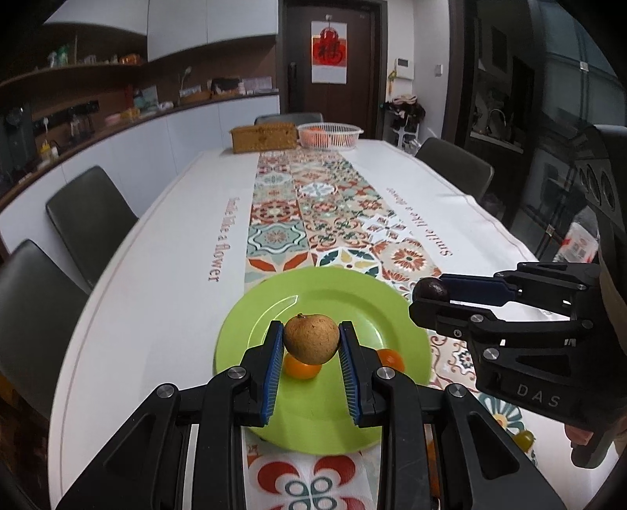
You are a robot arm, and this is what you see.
Is the tan round fruit's width bigger than 2.1 inches? (yes/no)
no

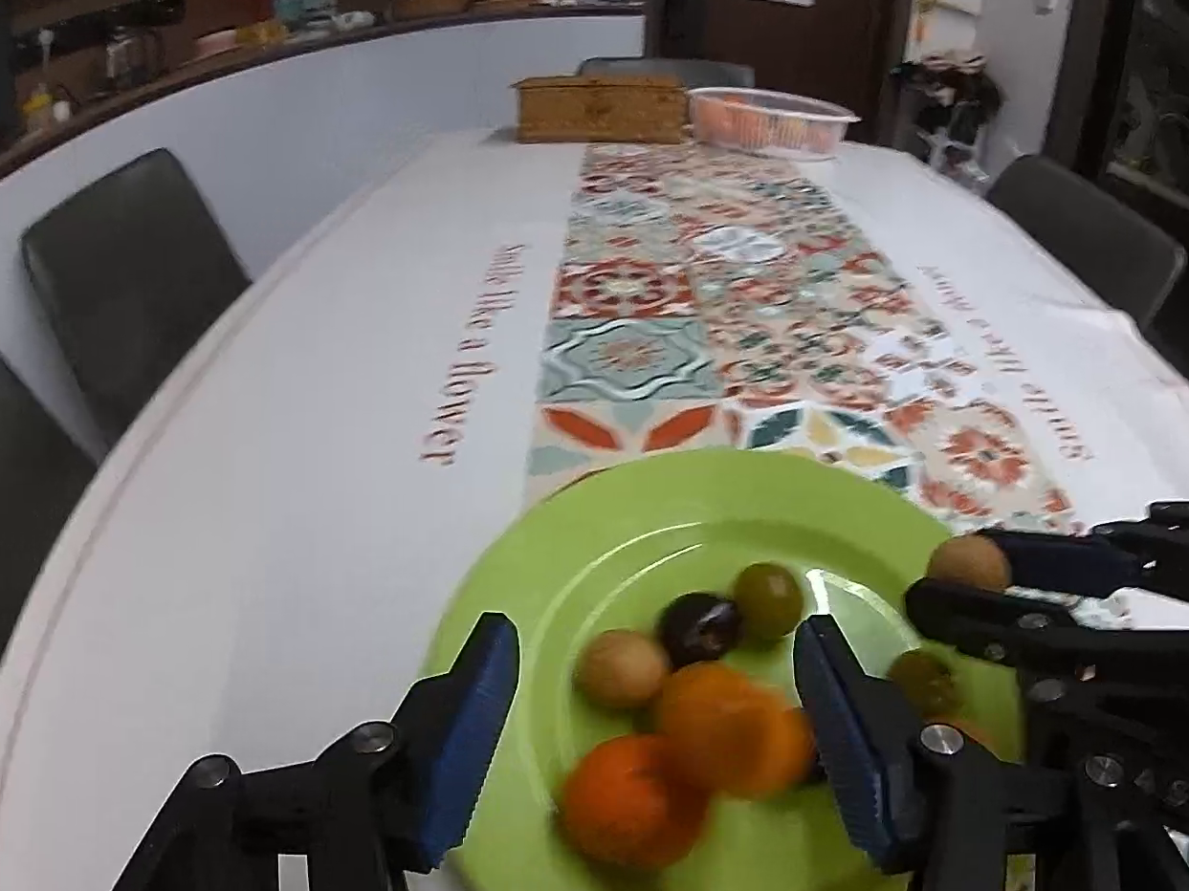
Is the brown round fruit @ (623,664)'s width bigger than 0.5 inches? (yes/no)
yes

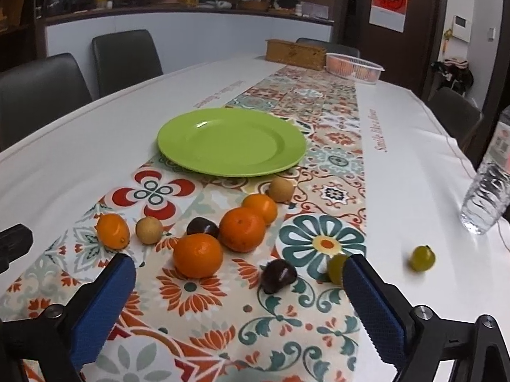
Is the large orange @ (243,228)'s width bigger than 4 inches? (yes/no)
no

